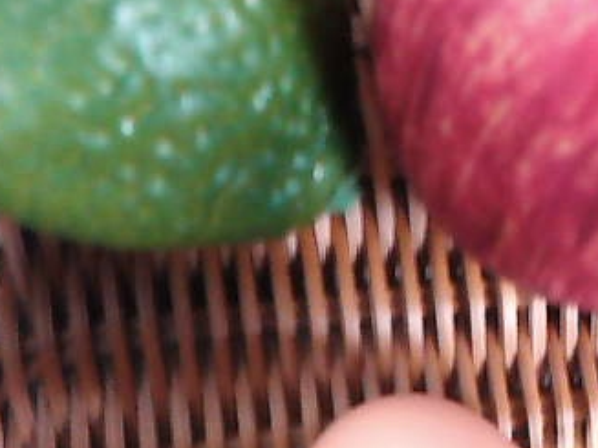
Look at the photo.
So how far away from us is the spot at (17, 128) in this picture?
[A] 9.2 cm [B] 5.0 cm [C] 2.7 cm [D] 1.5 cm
[A]
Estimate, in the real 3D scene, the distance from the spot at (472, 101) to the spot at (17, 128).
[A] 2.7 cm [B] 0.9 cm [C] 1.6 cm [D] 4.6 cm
[D]
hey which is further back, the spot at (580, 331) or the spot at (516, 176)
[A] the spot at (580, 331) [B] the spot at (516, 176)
[A]
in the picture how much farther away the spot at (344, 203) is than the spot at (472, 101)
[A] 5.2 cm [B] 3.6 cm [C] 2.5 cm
[B]
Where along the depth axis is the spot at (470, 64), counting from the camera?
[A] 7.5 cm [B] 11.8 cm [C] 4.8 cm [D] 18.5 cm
[A]
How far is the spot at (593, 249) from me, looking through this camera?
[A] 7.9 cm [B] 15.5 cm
[A]
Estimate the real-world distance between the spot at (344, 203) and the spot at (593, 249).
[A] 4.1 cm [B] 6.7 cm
[A]
